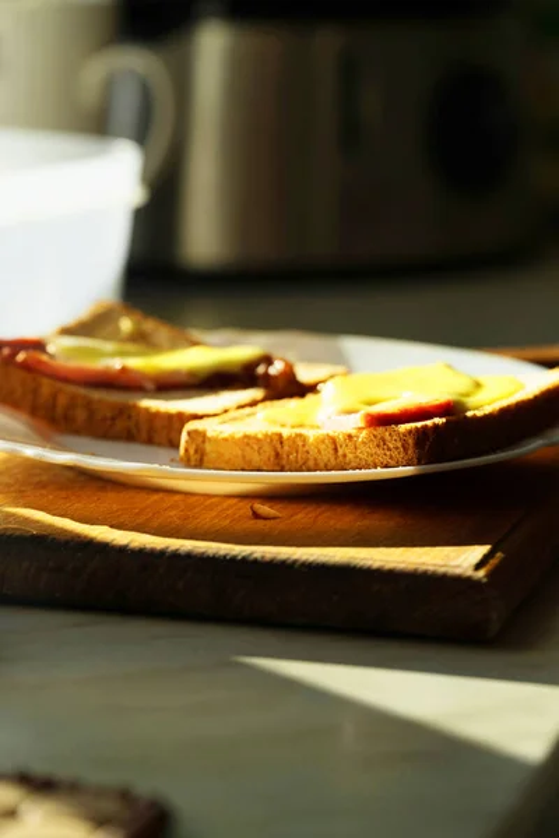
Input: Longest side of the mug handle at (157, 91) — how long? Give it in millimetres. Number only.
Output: 75
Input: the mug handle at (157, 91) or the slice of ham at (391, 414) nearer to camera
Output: slice of ham
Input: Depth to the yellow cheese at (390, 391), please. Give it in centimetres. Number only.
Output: 66.2
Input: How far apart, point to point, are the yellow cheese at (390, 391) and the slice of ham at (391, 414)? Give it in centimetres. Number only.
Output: 2.2
